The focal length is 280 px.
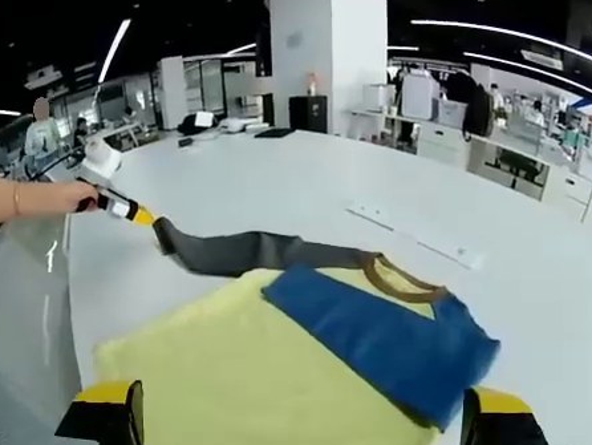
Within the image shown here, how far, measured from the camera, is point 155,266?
0.44 metres

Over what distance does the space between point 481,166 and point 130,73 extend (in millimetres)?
6791

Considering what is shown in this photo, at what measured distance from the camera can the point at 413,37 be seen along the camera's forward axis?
5.07 m

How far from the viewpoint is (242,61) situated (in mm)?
5842

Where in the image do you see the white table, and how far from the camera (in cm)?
[301,183], 75.2 cm

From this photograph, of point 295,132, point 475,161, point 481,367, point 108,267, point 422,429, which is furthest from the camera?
point 475,161

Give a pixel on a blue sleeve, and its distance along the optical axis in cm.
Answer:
[374, 339], 29.6 cm

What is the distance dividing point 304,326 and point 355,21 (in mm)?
3251

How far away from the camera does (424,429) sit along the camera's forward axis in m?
0.19

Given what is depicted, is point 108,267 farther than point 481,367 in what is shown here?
Yes

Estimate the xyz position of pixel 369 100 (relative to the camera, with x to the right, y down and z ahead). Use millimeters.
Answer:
(711, -1219, 2522)

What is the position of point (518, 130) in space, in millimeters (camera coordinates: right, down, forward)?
(2590, -1185, 2427)

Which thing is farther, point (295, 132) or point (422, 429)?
point (295, 132)

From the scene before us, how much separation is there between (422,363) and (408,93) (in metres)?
2.49

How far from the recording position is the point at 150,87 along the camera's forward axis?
528.3 cm

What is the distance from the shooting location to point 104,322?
325mm

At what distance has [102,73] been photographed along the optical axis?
445.5 centimetres

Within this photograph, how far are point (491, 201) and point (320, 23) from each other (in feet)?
8.80

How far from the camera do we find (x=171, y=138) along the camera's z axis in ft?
5.41

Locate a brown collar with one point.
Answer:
[394,276]
